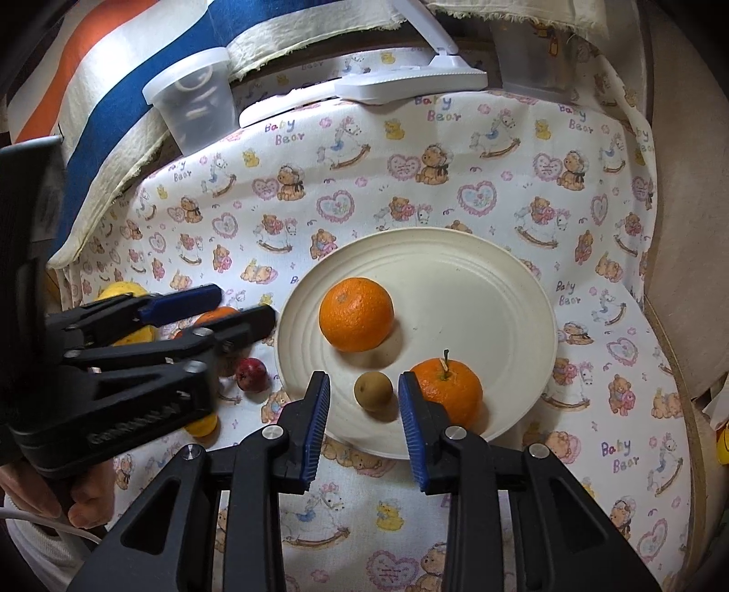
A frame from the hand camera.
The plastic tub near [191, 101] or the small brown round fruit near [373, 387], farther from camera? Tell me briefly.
The farther one is the plastic tub.
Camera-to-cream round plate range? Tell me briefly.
Looks like 20.8 centimetres.
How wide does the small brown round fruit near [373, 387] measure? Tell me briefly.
Something like 2.2 centimetres.
